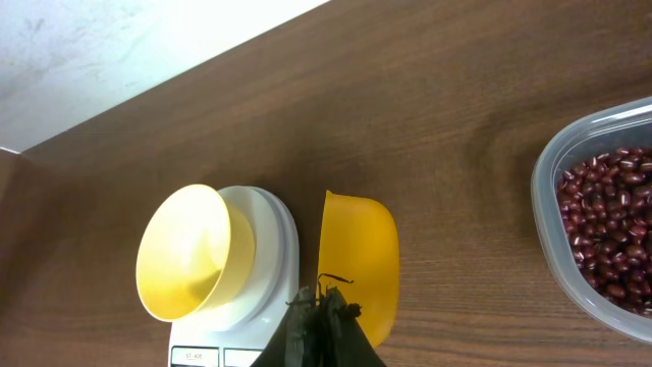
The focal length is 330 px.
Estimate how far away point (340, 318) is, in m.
0.072
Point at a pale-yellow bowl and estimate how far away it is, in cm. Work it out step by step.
Location: (198, 246)
Endpoints: (136, 268), (251, 230)
Apparent size = √((251 − 136)² + (268 − 230)²) = 121 px
True size ≈ 11.8 cm
Distance = focal length × true size ÷ apparent size = 330 × 11.8 ÷ 121 = 32.2 cm
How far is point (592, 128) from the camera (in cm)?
17.8
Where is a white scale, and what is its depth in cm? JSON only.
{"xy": [220, 337], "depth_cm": 31.2}
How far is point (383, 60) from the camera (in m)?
0.362
